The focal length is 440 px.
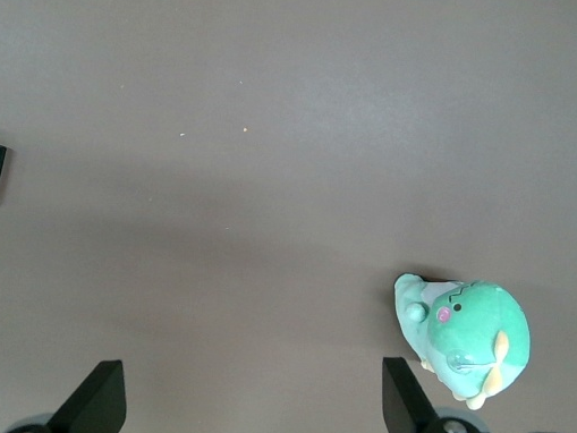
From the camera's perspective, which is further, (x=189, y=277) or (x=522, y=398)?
(x=522, y=398)

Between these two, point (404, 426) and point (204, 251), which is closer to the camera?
point (404, 426)

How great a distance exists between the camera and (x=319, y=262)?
0.611 meters

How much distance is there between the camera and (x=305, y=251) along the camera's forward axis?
608 millimetres

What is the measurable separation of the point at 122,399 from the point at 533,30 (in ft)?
2.076

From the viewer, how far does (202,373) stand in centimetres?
63.7

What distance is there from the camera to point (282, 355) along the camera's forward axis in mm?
634

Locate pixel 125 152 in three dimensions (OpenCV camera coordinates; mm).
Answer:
(-219, -86, 582)

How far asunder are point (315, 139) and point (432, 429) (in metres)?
0.499

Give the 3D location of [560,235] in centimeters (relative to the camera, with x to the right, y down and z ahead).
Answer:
(37.8, 2.6, 61.0)

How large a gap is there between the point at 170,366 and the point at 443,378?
14.76 inches

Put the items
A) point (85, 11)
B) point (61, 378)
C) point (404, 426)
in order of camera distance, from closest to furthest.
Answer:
point (404, 426) → point (85, 11) → point (61, 378)

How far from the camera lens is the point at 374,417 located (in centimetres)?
65.5

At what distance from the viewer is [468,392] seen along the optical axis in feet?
1.526

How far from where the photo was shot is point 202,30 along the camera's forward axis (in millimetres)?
557

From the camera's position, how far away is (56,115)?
22.52 inches

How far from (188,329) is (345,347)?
225mm

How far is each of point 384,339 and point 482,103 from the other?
1.150ft

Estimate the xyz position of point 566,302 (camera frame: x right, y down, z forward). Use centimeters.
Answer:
(39.5, 12.2, 62.7)

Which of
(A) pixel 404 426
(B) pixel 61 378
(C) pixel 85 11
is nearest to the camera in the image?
(A) pixel 404 426

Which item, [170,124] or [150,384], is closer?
[170,124]

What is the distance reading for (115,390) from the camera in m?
0.146

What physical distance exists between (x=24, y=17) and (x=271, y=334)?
53.6 cm
